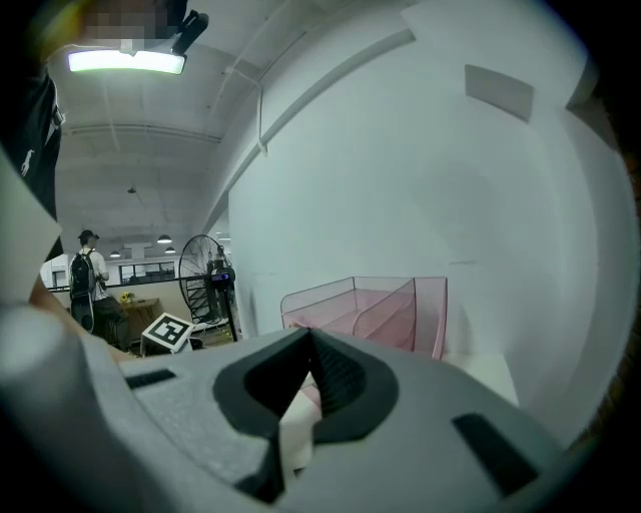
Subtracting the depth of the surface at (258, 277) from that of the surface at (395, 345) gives -92.4 centimeters.
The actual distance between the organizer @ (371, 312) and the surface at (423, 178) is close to 46.7 centimeters.
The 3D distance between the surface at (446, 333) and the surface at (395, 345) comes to 26.3 centimeters.
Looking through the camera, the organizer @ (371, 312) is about 22.7 centimeters away.
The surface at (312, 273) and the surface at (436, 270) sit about 54.5 centimeters from each other.
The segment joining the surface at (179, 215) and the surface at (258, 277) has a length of 477.5 centimeters.
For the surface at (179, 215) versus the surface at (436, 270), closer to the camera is the surface at (436, 270).
